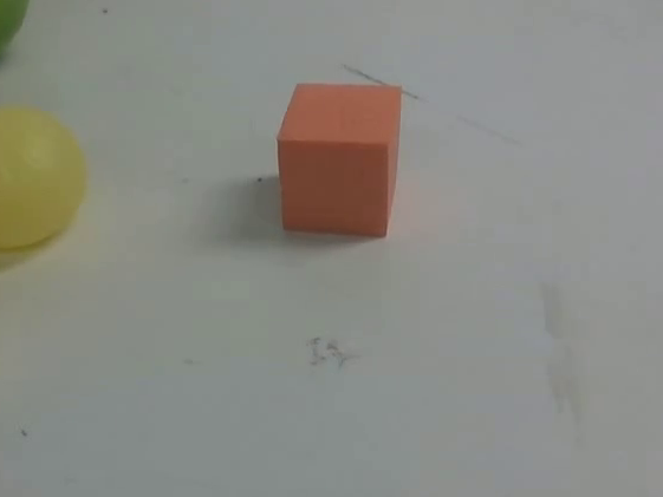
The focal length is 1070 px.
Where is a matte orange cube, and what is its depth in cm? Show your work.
Location: (339, 135)
Edge pixels: (331, 233), (342, 85)
Apparent size = √((342 − 331)² + (233 − 85)²) = 148 px
True size ≈ 4.7 cm
Depth = focal length × true size / apparent size = 1070 × 4.7 / 148 = 34.0 cm
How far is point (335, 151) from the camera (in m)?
0.328
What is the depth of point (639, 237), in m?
0.335
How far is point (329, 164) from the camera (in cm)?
33.1
